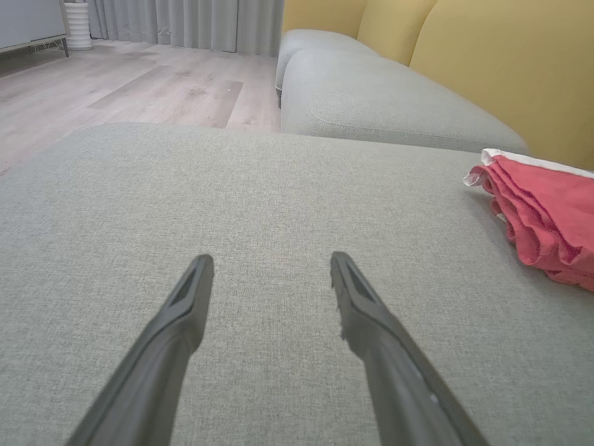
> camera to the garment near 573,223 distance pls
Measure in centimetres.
24.1 centimeters
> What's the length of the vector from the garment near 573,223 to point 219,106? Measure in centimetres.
179.5 centimeters
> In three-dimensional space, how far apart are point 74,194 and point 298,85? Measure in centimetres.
86.5 centimeters
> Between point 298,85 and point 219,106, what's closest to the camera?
Point 298,85
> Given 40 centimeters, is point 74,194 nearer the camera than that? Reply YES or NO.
YES
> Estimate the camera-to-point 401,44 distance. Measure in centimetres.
167.0 centimeters
